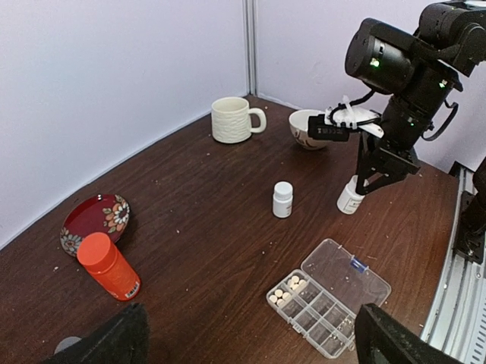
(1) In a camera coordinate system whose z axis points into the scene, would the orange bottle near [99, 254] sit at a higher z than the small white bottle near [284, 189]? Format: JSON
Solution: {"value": "no"}
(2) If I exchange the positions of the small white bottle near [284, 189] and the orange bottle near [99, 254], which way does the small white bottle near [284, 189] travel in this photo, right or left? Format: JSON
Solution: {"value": "left"}
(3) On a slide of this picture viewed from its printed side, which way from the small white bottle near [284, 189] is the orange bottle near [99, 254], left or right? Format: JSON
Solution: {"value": "left"}
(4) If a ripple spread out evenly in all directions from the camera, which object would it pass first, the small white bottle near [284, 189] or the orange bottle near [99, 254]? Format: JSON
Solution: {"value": "the orange bottle"}
